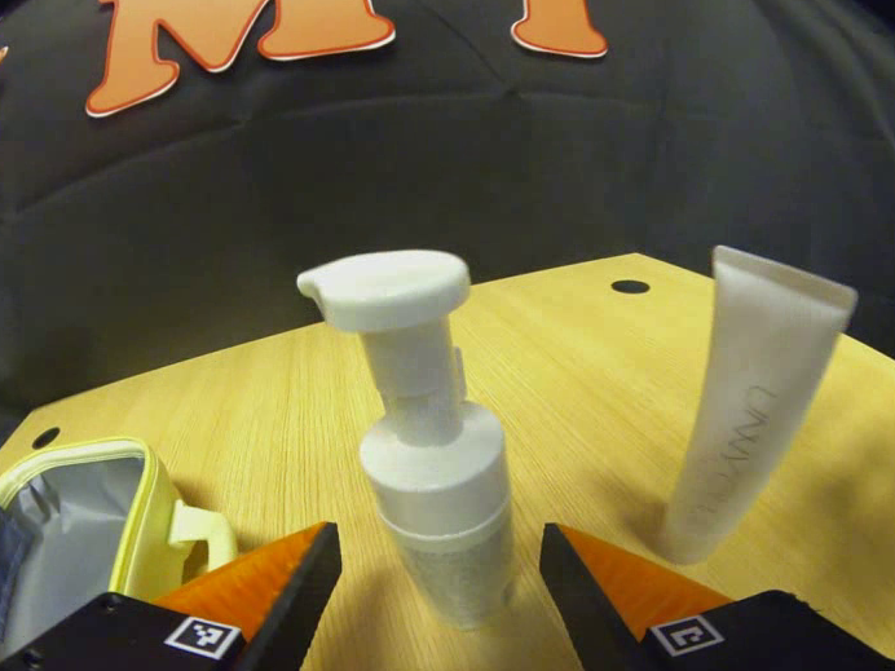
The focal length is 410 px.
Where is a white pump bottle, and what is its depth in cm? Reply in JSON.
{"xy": [389, 295], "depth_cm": 8.1}
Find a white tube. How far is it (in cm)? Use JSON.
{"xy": [780, 308], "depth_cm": 9.9}
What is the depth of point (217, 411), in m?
0.410
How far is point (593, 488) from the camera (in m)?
0.260
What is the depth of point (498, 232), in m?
0.569
